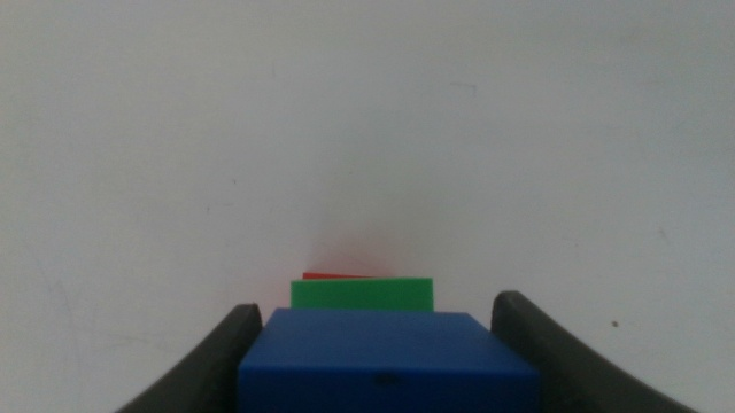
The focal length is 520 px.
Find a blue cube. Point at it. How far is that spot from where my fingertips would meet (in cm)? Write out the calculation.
Where the fingertips would meet: pixel (384, 342), depth ≈ 11.9 cm
Blue cube: pixel (335, 360), depth ≈ 10.9 cm
Forward = object depth − fingertip depth = 10.9 − 11.9 = -1.0 cm
Right of the fingertips ≈ -1.0 cm
Down from the fingertips ≈ 0.1 cm
Straight-line distance = √(forward² + right² + down²) = √((-1.0)² + (-1.0)² + 0.1²) = 1.4 cm
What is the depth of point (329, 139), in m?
0.296
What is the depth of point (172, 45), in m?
0.293
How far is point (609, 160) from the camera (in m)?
0.317
